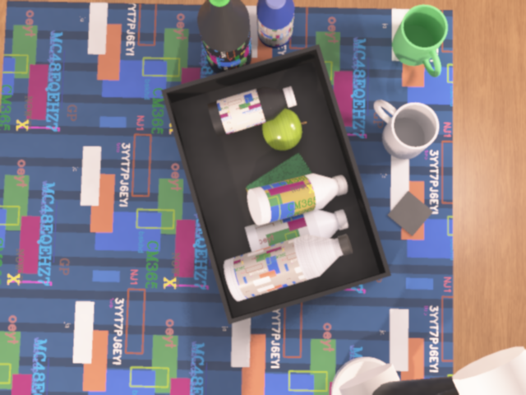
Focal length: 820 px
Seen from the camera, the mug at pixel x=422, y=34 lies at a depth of 1.4 metres.
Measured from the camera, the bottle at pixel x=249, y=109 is 1.3 metres away.
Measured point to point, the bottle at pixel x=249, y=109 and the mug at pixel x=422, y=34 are 0.3 metres apart.
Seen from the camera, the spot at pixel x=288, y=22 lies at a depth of 1.3 metres.
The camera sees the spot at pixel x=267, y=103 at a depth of 1.2 metres.
